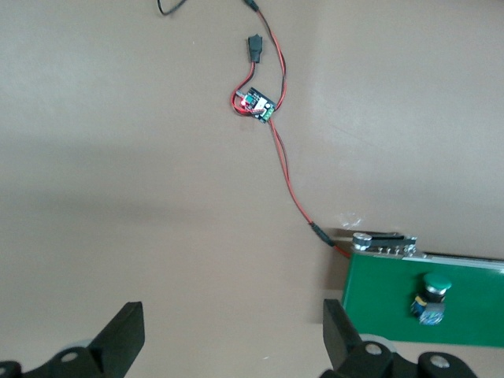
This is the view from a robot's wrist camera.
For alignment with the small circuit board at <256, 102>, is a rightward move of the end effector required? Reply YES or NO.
YES
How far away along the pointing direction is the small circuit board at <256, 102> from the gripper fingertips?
32.8 centimetres
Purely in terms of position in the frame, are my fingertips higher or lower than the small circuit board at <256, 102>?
lower
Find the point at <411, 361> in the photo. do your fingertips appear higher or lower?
higher
